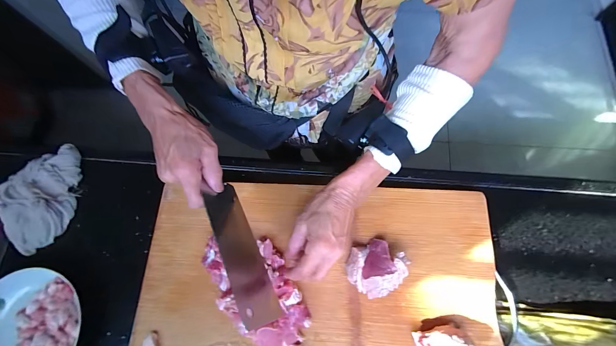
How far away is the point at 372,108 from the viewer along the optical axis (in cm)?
35.4

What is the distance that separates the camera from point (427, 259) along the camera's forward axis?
1.231 ft

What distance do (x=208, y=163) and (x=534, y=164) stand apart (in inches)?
82.72

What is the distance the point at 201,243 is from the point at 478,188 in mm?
438

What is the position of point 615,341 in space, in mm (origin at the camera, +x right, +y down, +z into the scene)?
(381, 208, 324)

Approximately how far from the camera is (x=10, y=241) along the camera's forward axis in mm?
427

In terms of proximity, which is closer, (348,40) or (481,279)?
(348,40)

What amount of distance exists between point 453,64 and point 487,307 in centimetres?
31.6

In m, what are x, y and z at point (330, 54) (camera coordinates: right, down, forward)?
(0.026, -0.134, 0.297)

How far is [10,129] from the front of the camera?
109.0 cm

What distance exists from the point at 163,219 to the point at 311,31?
1.153ft

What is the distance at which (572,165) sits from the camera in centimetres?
144.4

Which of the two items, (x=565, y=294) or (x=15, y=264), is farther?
(x=15, y=264)

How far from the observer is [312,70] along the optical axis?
308mm

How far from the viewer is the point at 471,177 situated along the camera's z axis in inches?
16.47

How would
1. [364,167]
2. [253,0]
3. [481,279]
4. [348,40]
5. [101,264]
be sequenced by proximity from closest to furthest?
1. [253,0]
2. [348,40]
3. [364,167]
4. [481,279]
5. [101,264]

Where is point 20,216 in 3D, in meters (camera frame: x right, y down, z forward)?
(-0.465, 0.071, 0.422)

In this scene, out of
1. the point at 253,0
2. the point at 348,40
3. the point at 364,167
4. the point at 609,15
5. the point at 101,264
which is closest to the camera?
the point at 253,0

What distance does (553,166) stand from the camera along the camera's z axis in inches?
61.31

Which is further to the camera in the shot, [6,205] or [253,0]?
[6,205]

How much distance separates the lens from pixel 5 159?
1050 mm

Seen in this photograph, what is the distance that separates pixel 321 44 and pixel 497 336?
0.42 meters

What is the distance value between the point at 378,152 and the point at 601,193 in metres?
0.39
